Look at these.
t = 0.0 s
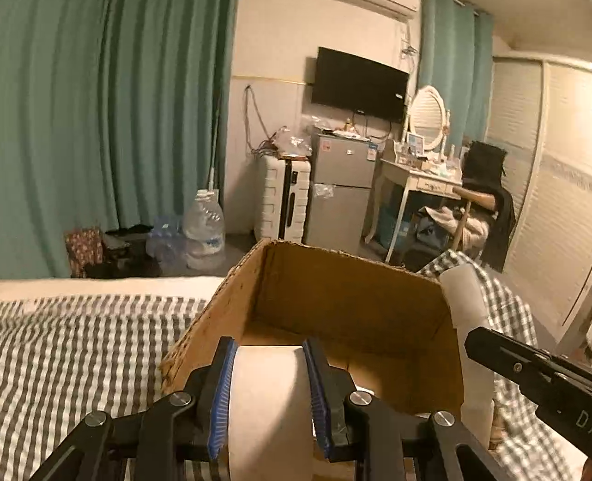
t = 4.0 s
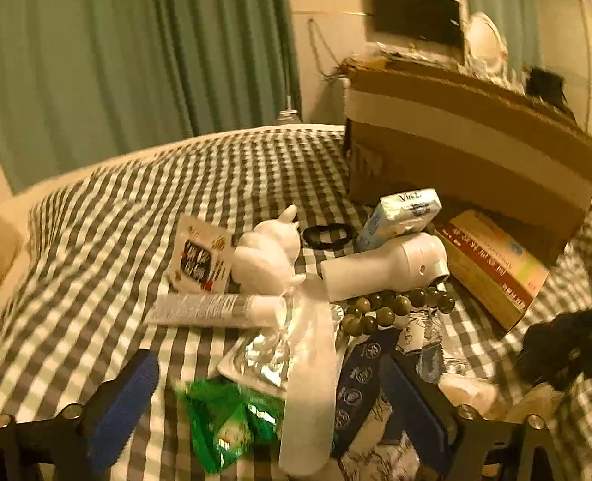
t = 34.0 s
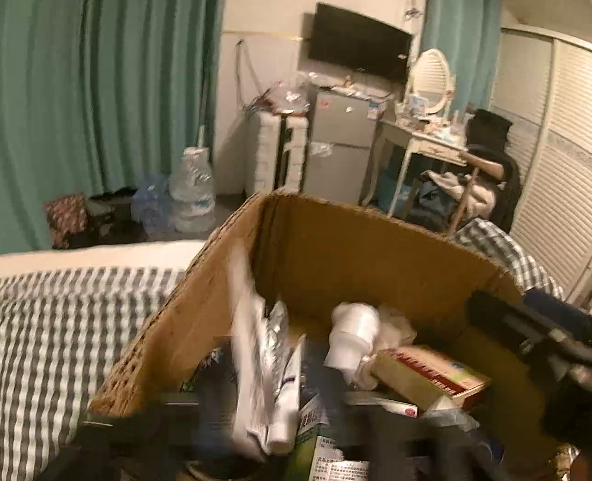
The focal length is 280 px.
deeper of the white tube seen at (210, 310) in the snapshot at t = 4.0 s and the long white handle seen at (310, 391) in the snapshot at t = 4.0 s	The white tube.
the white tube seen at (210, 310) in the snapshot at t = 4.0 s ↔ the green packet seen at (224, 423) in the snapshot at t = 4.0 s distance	0.09 m.
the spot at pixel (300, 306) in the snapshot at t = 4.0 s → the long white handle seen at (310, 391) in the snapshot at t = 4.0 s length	0.07 m.
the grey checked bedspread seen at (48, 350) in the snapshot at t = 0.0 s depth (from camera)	0.28 m.
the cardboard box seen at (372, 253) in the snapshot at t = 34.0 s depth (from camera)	0.24 m.
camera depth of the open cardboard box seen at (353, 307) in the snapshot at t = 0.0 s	0.37 m.
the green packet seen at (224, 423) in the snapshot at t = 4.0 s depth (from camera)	0.11 m.
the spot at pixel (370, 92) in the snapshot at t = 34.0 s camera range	1.76 m.
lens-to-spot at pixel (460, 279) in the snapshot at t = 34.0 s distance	0.23 m.
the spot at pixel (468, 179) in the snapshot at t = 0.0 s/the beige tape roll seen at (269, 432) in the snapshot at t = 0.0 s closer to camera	The beige tape roll seen at (269, 432) in the snapshot at t = 0.0 s.
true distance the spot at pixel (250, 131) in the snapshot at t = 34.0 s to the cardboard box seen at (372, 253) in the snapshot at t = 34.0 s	1.53 m.
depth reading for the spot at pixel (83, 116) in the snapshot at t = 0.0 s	1.33 m.
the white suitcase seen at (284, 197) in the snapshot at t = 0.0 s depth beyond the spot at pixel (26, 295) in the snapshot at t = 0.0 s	1.31 m.
